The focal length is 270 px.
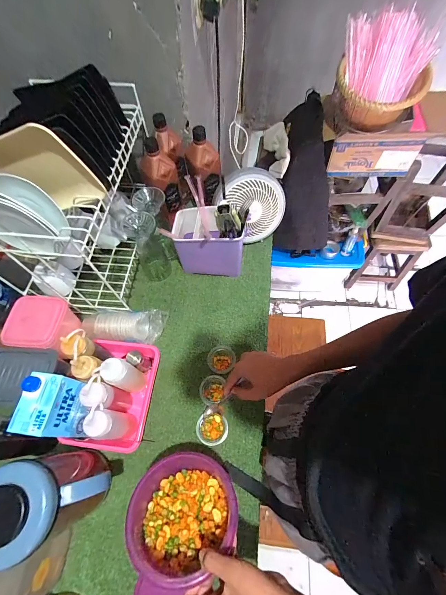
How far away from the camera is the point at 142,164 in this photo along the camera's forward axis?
64.3cm

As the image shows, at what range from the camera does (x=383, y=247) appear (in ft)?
4.804

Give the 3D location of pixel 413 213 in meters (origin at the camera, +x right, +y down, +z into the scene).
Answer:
(1.039, -0.455, 1.497)

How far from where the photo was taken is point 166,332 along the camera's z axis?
68.8cm

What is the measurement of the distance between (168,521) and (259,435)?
0.232 meters

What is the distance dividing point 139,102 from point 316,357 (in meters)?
0.662

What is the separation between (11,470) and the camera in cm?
37.4

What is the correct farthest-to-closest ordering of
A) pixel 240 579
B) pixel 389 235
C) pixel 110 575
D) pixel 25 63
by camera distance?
pixel 389 235 > pixel 25 63 > pixel 110 575 > pixel 240 579

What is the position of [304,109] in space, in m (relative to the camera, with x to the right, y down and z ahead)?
(0.331, -0.759, 1.124)

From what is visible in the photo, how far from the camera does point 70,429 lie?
1.588 ft

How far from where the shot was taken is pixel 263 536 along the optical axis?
105.5 centimetres

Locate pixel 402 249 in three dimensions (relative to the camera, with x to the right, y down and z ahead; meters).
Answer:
(0.959, -0.253, 1.465)

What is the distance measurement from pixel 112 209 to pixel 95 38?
1.083ft

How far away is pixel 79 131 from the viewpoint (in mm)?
476

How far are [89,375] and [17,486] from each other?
7.11 inches

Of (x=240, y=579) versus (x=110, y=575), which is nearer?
(x=240, y=579)

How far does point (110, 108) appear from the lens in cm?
55.3

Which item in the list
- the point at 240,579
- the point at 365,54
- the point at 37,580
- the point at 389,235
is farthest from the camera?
the point at 389,235

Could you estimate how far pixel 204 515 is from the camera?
1.366 ft

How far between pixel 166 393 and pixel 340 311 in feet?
4.734

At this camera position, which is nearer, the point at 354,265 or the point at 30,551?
the point at 30,551

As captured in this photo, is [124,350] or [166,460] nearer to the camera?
[166,460]

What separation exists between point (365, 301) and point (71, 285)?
170.3cm
